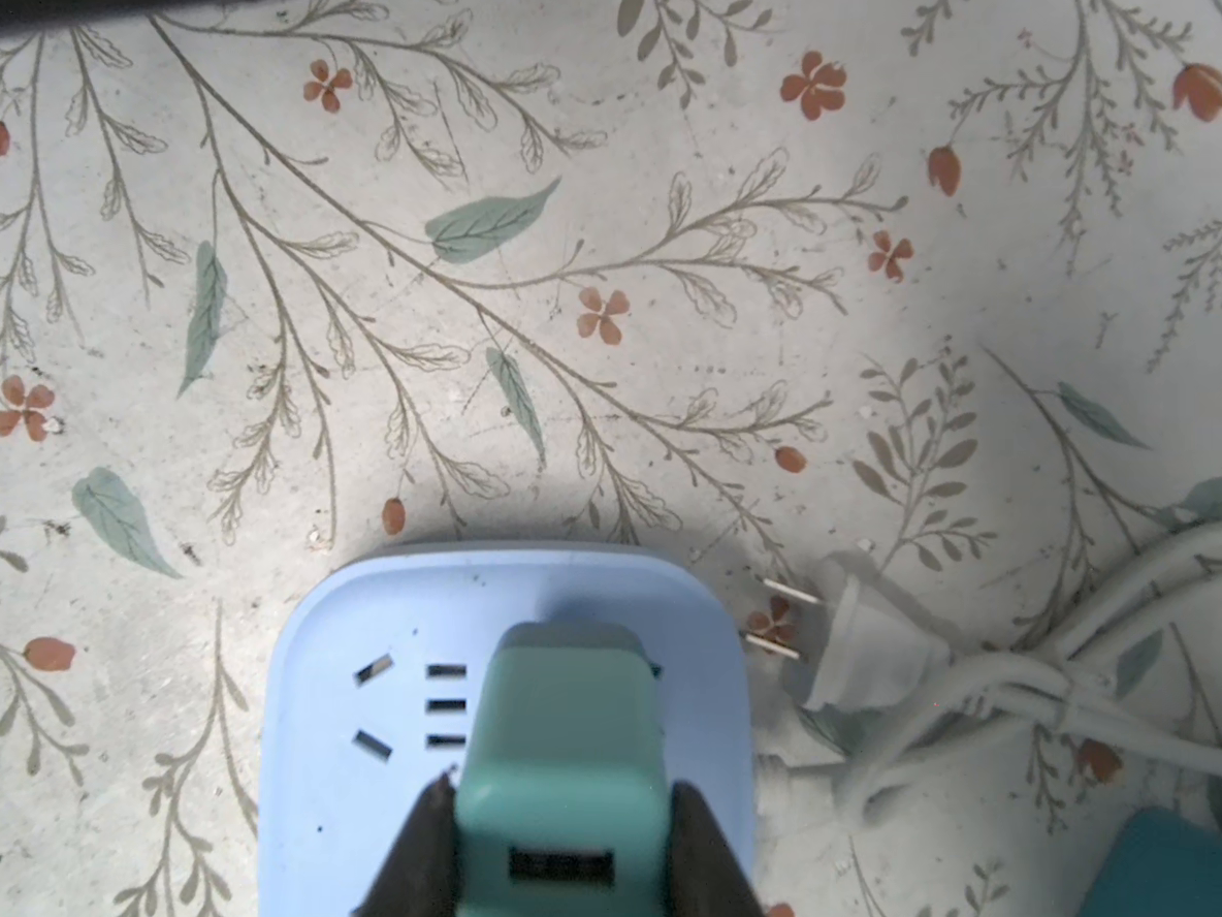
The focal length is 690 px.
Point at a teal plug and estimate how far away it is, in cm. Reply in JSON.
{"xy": [563, 796], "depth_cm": 7.9}
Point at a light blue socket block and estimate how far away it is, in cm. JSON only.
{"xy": [1189, 913], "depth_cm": 15.3}
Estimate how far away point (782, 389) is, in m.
0.175
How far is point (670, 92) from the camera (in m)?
0.179
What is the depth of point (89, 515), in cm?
16.5
